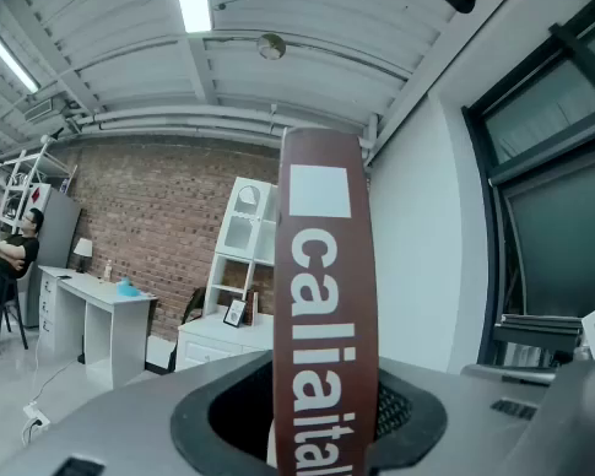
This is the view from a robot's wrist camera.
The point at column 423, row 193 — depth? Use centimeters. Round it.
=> Looks like 104 centimeters.
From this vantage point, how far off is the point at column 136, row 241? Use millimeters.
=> Depth: 1626 millimeters.
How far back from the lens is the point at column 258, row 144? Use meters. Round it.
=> 1.99 meters from the camera.
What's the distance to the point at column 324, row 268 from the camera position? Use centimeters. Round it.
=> Its depth is about 7 centimeters.
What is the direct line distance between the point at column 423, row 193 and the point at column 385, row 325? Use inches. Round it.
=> Somewhere around 36 inches.
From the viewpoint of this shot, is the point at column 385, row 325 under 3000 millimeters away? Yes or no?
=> yes
